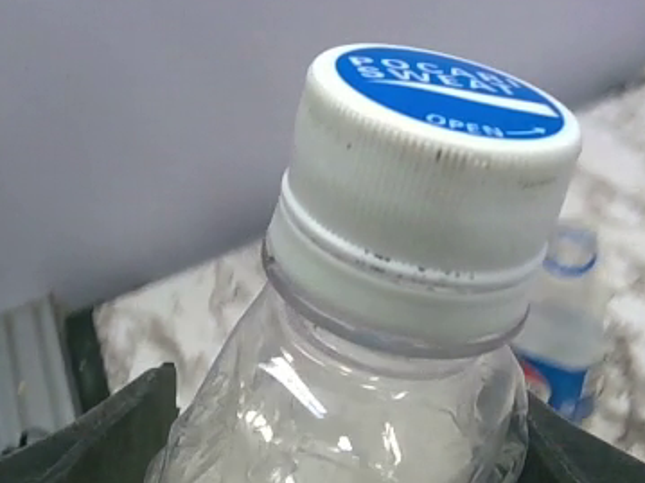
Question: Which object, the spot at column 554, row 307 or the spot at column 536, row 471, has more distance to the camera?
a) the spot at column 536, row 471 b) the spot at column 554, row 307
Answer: b

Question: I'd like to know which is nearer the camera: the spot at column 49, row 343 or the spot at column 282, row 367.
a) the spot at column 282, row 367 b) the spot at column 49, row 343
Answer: a

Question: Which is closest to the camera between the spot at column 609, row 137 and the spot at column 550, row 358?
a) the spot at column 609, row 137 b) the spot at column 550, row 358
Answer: b

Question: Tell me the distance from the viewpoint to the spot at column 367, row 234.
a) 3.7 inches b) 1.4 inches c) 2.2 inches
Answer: a

